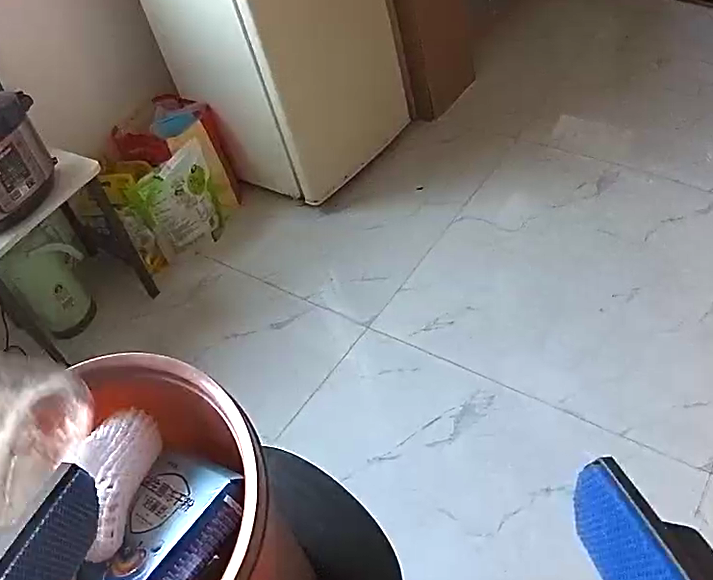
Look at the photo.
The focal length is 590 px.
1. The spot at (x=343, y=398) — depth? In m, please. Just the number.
1.21
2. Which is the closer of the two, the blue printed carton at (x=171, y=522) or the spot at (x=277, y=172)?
blue printed carton at (x=171, y=522)
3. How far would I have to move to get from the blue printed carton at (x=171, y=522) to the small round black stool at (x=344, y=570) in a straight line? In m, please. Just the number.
0.22
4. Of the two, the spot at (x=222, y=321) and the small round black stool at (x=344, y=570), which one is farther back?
spot at (x=222, y=321)
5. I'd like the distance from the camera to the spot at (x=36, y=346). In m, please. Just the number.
1.48
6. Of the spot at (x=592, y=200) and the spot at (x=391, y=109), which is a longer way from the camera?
spot at (x=391, y=109)
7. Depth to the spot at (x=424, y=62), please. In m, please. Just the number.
1.69
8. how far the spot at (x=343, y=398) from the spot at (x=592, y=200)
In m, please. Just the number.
0.83
